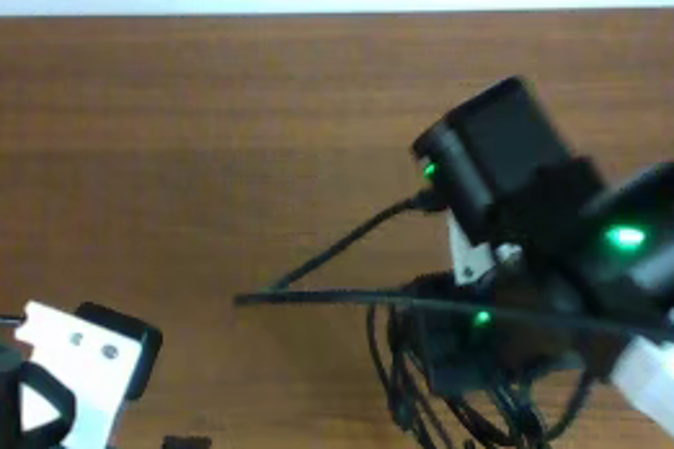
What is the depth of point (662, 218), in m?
0.467
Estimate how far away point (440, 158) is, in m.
0.547
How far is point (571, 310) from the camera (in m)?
0.468
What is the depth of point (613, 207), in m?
0.474
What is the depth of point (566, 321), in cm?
46.9
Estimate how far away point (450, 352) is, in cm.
63.5
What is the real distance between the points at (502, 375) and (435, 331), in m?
0.044
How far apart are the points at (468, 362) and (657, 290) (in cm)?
18.9
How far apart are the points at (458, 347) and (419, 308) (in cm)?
3.0
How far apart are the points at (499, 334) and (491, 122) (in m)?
0.117
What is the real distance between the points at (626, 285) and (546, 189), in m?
0.084
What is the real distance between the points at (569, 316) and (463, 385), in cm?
16.9
